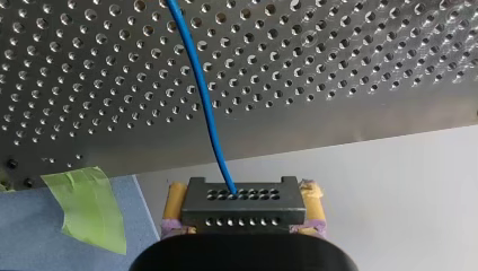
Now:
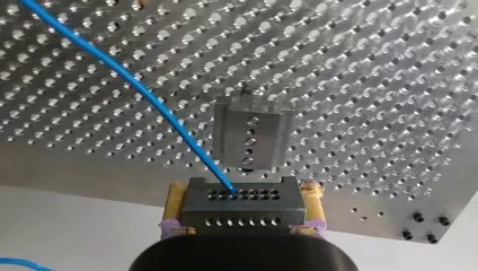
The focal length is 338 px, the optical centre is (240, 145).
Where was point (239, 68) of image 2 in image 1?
out of view
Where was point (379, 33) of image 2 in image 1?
out of view
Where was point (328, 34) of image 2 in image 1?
out of view
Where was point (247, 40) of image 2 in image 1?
out of view
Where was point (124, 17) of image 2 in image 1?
out of view
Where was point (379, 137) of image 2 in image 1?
out of view
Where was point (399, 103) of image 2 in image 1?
out of view
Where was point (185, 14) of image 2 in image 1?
out of view
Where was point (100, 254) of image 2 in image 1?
[351, 201]
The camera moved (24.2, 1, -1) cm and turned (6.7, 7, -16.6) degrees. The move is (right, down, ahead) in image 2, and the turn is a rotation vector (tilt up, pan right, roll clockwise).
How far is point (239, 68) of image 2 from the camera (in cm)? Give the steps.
Same point in image 1: out of view, so can't triangulate
Estimated depth ≈ 29.3 cm
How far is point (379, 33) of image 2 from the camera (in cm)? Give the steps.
Same point in image 1: out of view, so can't triangulate
Estimated depth ≈ 27.9 cm
